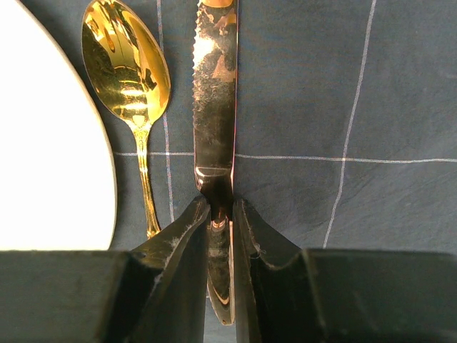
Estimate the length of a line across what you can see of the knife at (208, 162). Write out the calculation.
Physical size ≈ 1.9 cm
Edge pixels: (194, 162), (233, 162)
Size in pixels = 233 − 194 = 39 px
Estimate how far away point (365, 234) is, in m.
0.156
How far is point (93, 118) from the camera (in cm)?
12.5
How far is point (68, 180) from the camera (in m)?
0.140
